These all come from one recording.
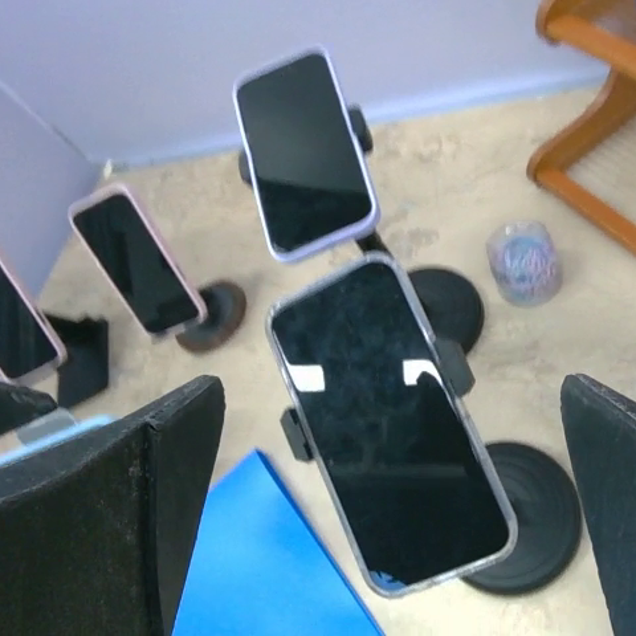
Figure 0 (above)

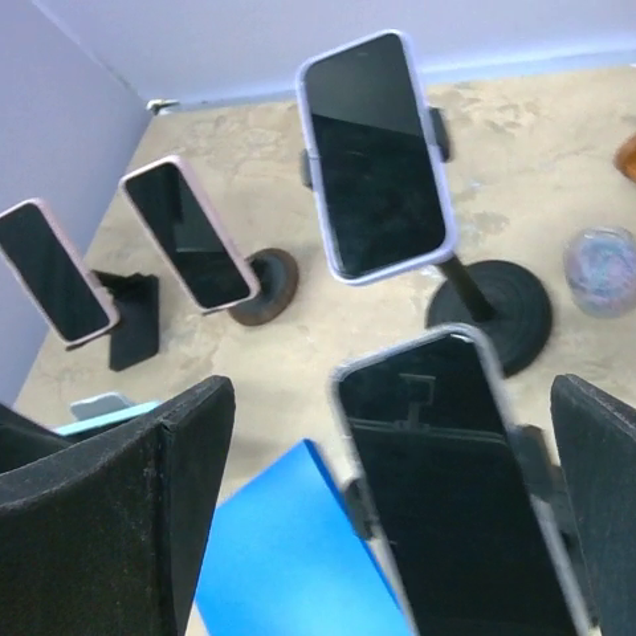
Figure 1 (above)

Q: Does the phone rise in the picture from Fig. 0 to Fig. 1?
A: yes
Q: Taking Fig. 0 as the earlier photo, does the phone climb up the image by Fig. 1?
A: yes
